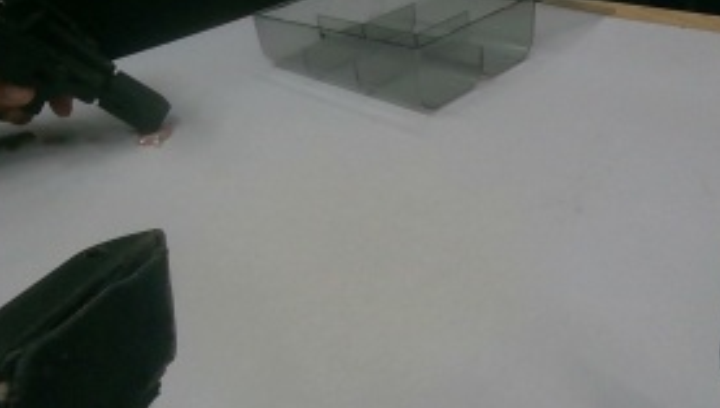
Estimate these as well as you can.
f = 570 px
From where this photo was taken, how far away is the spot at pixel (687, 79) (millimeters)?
Depth: 347 millimeters.
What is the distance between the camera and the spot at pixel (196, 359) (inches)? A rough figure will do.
It's 9 inches away.
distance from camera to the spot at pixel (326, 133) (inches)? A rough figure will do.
The spot at pixel (326, 133) sits about 14 inches away.
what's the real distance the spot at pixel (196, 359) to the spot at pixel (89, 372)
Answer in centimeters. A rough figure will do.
Straight line: 16 centimeters.
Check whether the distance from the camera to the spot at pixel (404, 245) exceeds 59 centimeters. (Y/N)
N
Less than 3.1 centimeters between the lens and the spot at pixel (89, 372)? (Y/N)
N
